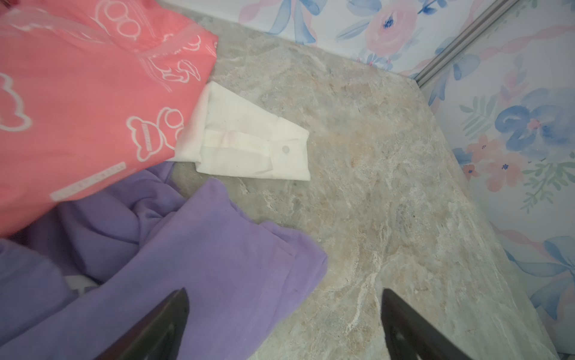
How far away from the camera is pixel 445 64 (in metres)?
0.609

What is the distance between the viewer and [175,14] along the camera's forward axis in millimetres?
291

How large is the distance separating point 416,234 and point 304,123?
27.9 cm

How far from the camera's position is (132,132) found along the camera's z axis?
15.2 centimetres

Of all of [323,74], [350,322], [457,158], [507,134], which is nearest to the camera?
[350,322]

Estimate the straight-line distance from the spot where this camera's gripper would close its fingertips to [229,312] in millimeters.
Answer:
112

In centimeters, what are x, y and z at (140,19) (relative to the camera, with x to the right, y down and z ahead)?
(-17.5, -18.9, 24.6)

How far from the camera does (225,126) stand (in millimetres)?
286

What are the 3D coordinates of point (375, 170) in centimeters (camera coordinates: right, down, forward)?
(18.1, -2.6, 39.1)

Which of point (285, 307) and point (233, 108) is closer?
point (285, 307)

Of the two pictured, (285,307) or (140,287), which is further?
(285,307)

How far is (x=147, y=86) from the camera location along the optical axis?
0.173 m

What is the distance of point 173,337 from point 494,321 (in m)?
0.539

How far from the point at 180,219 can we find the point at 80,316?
0.088m

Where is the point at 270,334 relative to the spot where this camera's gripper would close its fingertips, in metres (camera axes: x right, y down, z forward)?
(-0.013, 0.101, 0.125)

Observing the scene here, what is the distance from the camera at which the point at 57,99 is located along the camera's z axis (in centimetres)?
12.9

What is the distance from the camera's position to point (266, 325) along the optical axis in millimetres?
194

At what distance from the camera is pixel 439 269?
1.174ft

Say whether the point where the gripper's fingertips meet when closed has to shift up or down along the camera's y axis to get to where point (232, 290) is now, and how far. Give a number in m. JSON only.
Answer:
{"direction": "down", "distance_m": 0.042}

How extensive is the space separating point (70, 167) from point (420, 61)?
2.702 feet

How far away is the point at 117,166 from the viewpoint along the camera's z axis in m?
0.144

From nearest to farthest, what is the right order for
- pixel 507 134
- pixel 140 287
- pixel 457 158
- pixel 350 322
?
pixel 140 287 → pixel 350 322 → pixel 507 134 → pixel 457 158

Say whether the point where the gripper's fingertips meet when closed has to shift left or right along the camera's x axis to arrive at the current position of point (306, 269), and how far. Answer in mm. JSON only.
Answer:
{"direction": "right", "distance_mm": 28}

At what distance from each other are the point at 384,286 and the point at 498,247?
14.87 inches

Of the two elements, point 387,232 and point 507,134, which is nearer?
point 387,232

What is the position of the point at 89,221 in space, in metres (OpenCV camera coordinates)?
(-0.155, 0.027, 0.160)

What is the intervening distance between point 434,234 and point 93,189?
49.9 cm
